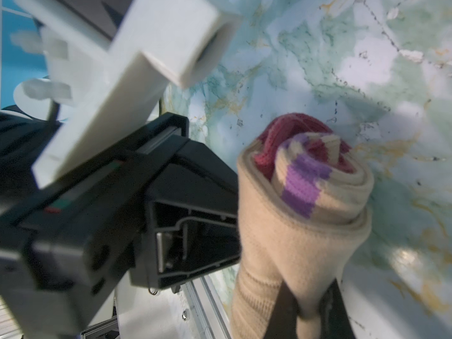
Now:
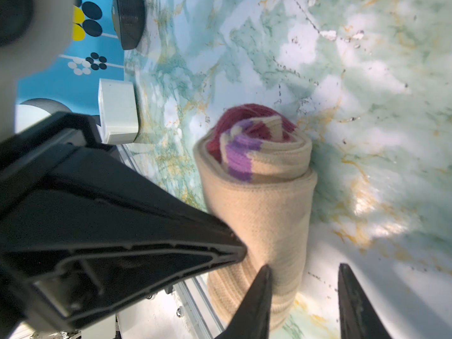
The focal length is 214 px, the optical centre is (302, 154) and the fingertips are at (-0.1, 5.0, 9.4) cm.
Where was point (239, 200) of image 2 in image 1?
[294, 240]
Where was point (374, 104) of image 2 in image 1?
out of view
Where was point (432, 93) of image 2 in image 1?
out of view
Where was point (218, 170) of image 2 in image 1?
[270, 192]
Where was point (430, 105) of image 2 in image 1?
out of view
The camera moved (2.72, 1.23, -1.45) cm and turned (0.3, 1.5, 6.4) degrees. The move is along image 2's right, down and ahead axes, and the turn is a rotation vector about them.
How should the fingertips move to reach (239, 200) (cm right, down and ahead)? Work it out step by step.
Same point in image 1: (294, 240)
Lens distortion: small
Corrected for the turn = (294, 240) rotated by (-0.3, -1.5, -6.4) degrees = (298, 242)
Disparity in x = 298 - 239 = 59 px
Pixels from centre = 298 - 302 = -4 px
Depth = (focal length · move right - pixels from centre · move ahead) / disparity = (214 · 2.72 - (-4) · (-1.45)) / 59 = (582.08 - 5.8) / 59 = 576.28 / 59 = 9.8 cm
Right of the camera = (x - centre x) · depth / focal length = (239 - 302) · 9.8 / 214 = -2.9 cm
Down from the camera = (y - centre y) · depth / focal length = (200 - 154) · 9.8 / 214 = 2.1 cm
From the fingertips = (right, down, depth) - fingertips = (-2.9, 2.1, 9.8) - (-0.1, 5.0, 9.4) = (-2.8, -2.9, 0.4) cm
Between the fingers? no
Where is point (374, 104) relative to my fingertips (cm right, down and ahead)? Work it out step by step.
Same point in image 1: out of view, so can't triangulate
Estimated depth ≈ 9.6 cm
Right of the camera = (x - centre x) · depth / focal length = (374 - 302) · 9.6 / 214 = 3.2 cm
Down from the camera = (y - centre y) · depth / focal length = (104 - 154) · 9.6 / 214 = -2.2 cm
From the fingertips = (right, down, depth) - fingertips = (3.2, -2.2, 9.6) - (-0.1, 5.0, 9.4) = (3.3, -7.2, 0.2) cm
Between the fingers? no
